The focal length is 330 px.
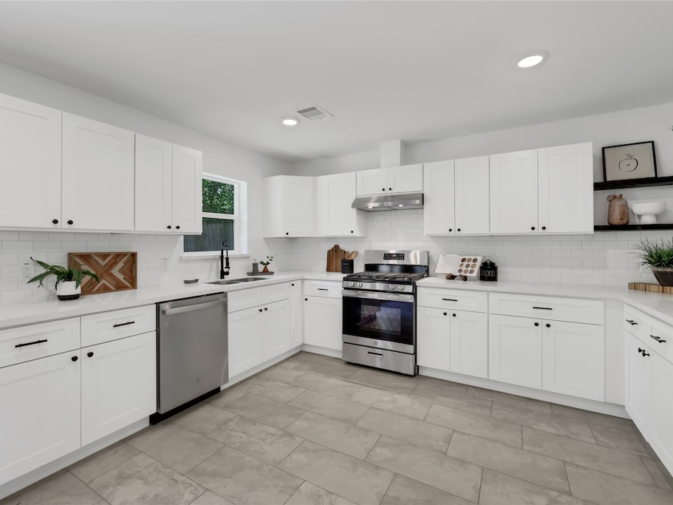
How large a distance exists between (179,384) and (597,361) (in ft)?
10.9

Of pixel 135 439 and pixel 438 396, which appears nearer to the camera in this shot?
pixel 135 439

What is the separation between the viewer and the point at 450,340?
325 centimetres

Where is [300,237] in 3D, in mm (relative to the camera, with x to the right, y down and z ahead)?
(-544, -218, 4798)

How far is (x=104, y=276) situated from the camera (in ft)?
8.63

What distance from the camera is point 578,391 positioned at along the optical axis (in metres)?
2.74

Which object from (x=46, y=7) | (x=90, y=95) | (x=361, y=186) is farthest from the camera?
(x=361, y=186)

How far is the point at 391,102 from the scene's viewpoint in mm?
2880

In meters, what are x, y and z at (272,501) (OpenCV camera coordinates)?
(-0.34, 1.31, 1.71)

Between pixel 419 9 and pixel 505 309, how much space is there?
244 centimetres

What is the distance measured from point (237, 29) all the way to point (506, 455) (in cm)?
308

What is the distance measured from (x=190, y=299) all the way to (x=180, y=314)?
5.9 inches

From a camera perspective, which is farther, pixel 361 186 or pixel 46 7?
pixel 361 186

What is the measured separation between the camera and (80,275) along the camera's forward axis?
222 centimetres

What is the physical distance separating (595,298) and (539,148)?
4.78 feet

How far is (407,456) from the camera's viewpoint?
2.11 meters

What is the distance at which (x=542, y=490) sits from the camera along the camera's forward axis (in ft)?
6.01

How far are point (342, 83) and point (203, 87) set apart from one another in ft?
3.59

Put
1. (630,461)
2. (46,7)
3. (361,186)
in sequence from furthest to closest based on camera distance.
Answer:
(361,186), (630,461), (46,7)

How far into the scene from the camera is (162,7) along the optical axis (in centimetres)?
167

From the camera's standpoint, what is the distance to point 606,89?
271 centimetres

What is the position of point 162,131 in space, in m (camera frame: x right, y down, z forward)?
(-1.72, -1.19, 3.14)
